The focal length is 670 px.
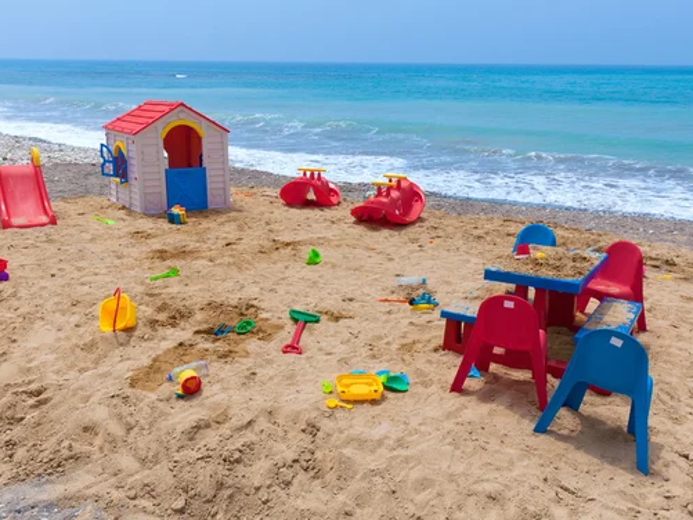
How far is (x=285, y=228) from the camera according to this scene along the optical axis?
30.7ft

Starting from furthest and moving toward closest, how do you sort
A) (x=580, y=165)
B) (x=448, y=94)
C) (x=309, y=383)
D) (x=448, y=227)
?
(x=448, y=94) > (x=580, y=165) > (x=448, y=227) > (x=309, y=383)

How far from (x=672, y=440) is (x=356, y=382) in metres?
2.06

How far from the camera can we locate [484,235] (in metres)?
9.11

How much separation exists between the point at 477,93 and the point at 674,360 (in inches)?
1938

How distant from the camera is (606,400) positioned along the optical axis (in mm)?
4540

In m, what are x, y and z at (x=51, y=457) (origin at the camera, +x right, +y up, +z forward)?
(-1.79, -1.20, 4.08)

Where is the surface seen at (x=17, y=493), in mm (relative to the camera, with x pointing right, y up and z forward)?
(-1866, -1321, 3821)

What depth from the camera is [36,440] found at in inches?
168

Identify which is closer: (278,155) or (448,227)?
(448,227)

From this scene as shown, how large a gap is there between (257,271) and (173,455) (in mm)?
3491

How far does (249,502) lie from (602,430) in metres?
2.22

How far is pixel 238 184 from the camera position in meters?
13.3

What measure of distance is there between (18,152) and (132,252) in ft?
32.4

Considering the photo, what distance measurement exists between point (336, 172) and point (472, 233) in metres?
6.96

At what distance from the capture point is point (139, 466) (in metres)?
3.95

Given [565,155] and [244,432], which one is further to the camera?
[565,155]

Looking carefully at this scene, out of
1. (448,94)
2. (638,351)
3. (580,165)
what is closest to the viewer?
(638,351)

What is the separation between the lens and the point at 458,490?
359 centimetres

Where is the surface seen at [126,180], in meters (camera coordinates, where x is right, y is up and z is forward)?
(-3.40, 1.23, 10.40)

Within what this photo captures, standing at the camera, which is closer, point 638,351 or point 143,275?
point 638,351

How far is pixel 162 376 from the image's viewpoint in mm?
4854

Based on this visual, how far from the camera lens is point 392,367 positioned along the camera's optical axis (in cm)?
504
